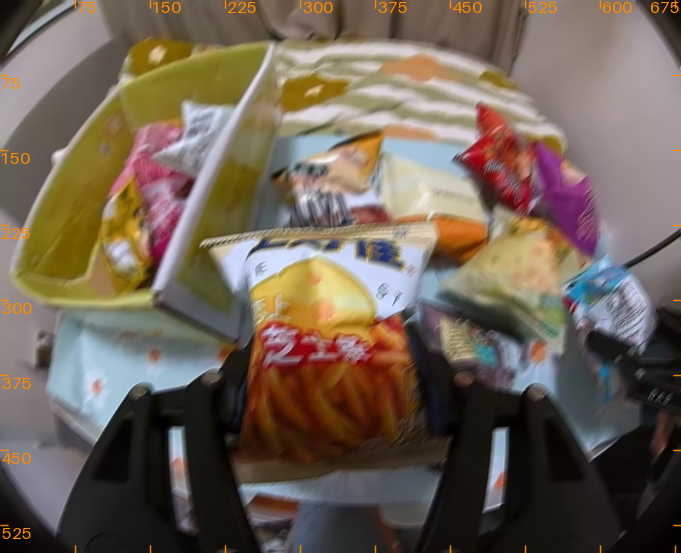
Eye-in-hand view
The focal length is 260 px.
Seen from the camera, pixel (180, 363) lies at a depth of 197 mm.
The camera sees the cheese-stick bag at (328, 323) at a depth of 89 mm.
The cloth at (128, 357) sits 193 mm from the camera.
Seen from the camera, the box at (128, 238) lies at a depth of 190 mm.
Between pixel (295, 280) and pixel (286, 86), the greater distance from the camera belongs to pixel (286, 86).
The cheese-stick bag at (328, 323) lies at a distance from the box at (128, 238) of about 227 mm.
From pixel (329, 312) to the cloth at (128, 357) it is 250 mm.
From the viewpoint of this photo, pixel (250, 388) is 74 mm away.
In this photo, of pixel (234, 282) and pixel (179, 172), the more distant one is pixel (179, 172).
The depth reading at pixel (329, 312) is 91 mm.
